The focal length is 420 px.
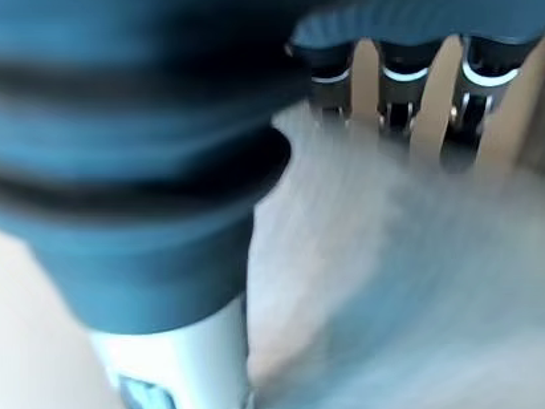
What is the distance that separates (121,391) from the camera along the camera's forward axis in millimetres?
75

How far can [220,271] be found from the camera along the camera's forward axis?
63mm

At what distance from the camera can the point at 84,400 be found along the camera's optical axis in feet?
0.446

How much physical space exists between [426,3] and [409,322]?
0.084 metres

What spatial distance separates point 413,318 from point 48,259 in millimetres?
97

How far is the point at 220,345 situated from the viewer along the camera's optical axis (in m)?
0.072

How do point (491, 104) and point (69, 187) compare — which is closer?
point (69, 187)

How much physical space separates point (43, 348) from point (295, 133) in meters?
0.113

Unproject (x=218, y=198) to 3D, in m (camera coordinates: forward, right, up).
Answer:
(0.055, -0.007, 0.001)

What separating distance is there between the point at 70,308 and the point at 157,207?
0.99 inches

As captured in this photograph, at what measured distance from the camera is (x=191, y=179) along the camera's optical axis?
55 mm

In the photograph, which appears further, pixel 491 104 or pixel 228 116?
pixel 491 104

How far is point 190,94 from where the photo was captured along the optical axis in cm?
4.8

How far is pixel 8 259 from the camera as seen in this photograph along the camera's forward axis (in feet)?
0.521

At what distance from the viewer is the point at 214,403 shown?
7.8cm

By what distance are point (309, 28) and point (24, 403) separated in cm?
14.6

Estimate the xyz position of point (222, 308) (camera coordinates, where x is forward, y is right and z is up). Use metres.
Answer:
(0.067, -0.008, -0.017)

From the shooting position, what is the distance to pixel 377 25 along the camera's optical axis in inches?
2.87

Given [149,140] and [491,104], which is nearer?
[149,140]

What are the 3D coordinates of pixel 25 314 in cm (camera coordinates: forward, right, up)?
(15.1, -8.5, -3.9)

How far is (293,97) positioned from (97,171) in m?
0.027
